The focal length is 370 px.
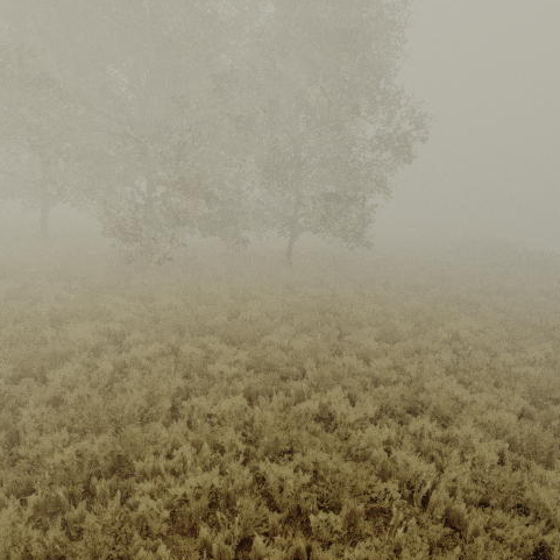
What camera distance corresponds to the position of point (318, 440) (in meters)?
5.39

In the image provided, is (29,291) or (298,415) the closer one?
(298,415)

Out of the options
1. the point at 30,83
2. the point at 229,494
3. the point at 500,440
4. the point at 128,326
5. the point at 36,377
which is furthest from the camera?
the point at 30,83

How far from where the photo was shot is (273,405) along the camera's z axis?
6495 mm

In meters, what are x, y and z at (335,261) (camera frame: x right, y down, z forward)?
(3.17, -0.96, 20.96)

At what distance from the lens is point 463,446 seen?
571 centimetres

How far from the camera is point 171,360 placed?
745 cm

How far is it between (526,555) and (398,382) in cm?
443

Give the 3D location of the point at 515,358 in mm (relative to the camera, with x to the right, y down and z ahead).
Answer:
(6214, 2081, 9472)

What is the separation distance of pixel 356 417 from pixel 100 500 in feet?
12.8

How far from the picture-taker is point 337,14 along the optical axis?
15.4m

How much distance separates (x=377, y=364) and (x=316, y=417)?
2174mm

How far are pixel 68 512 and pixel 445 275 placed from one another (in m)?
20.1

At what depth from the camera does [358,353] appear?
30.7 feet

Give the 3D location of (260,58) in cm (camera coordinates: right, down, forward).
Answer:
(-85, -986, 1779)

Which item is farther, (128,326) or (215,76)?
(215,76)

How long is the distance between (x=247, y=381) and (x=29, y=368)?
4.27 meters

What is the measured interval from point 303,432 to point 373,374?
10.5 feet

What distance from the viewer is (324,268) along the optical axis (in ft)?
64.7

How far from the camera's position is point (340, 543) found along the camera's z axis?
415cm

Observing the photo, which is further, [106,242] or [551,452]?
[106,242]

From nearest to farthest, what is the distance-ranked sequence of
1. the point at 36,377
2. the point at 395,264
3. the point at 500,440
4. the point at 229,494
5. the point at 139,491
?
the point at 139,491
the point at 229,494
the point at 500,440
the point at 36,377
the point at 395,264

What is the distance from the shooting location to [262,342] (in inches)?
371
